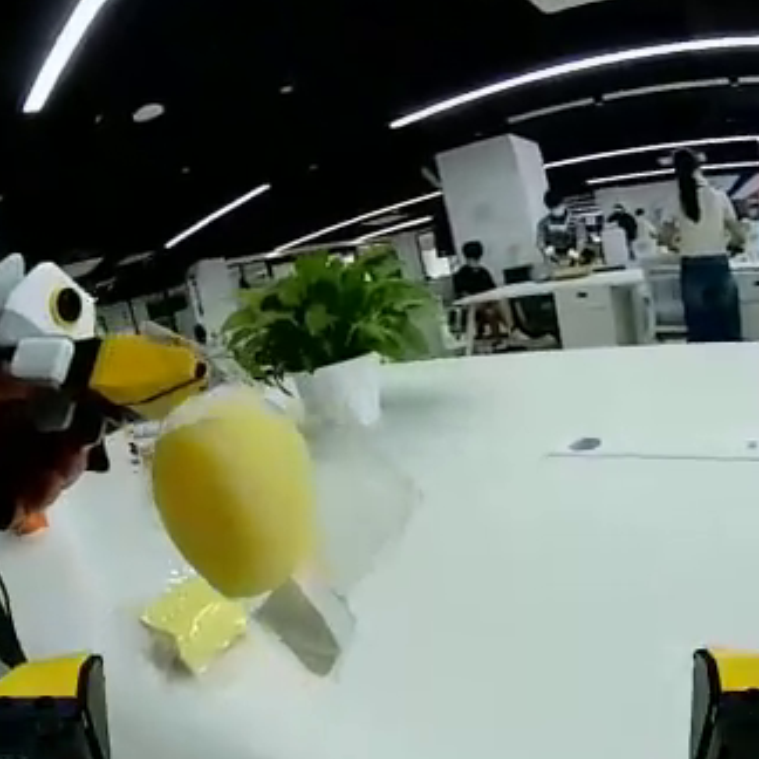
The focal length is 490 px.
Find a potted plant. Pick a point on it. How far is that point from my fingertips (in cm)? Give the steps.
Where the fingertips would meet: at (440, 644), depth ≈ 12.8 cm
Potted plant: at (319, 329), depth ≈ 75.6 cm
Ahead = object depth - fingertip depth = 75.6 - 12.8 = 62.8 cm
Right of the fingertips ≈ -13.6 cm
Down from the fingertips ≈ -23.4 cm
Straight-line distance = √(ahead² + right² + down²) = √(62.8² + (-13.6)² + (-23.4)²) = 68.4 cm
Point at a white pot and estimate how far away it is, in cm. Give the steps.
Location: (340, 394)
Edge pixels: (298, 390), (378, 390)
Span in pixels = 378 - 298 = 80 px
Real span ≈ 14.1 cm
Distance from the camera = focal length · real span / span in pixels = 490 · 14.1 / 80 = 86.4 cm
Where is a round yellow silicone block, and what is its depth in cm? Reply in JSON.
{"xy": [233, 474], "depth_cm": 17.3}
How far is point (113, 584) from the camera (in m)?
0.51
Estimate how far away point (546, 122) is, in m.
4.84
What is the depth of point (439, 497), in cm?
55.2
